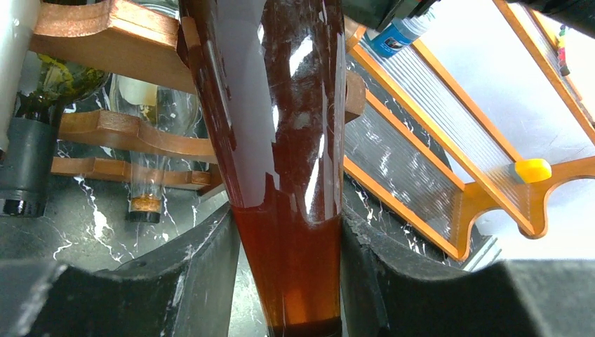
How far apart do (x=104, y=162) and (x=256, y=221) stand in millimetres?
256

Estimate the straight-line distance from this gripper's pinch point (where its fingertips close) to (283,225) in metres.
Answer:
0.04

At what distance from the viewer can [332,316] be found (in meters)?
0.12

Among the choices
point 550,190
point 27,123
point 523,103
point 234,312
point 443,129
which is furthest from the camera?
point 523,103

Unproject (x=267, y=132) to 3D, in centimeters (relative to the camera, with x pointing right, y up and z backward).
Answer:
(-0.8, 1.3, -10.3)

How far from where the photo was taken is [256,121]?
0.10 meters

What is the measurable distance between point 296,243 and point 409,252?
4.1 centimetres

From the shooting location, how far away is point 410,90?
437mm

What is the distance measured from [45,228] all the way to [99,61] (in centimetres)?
23.9

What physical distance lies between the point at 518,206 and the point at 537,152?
0.590 feet

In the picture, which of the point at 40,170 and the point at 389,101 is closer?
the point at 40,170

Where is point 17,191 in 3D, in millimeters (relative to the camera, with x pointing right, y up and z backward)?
(-159, -11, -173)

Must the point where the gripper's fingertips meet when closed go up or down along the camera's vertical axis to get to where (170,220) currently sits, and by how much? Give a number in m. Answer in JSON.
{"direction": "down", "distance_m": 0.040}

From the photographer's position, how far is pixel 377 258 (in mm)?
80

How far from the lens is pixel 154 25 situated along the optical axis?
5.00 inches

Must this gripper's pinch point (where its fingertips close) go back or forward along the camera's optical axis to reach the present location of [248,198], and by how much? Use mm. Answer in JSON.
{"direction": "back", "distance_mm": 39}

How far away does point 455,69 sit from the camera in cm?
71.6

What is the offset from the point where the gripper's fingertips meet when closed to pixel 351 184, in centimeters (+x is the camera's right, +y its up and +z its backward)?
(10.8, -0.6, -38.7)

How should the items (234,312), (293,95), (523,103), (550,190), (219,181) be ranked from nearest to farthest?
(293,95)
(219,181)
(234,312)
(550,190)
(523,103)

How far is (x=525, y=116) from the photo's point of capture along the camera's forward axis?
2.094 feet

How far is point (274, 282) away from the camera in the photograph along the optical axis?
0.12m

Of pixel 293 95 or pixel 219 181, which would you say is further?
pixel 219 181

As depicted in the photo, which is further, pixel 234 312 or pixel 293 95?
pixel 234 312

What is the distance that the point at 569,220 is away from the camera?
63.6cm

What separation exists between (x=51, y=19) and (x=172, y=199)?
0.26m

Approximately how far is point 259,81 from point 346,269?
2.83 inches

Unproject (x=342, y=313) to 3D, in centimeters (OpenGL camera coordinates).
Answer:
(2.2, -6.2, -13.2)
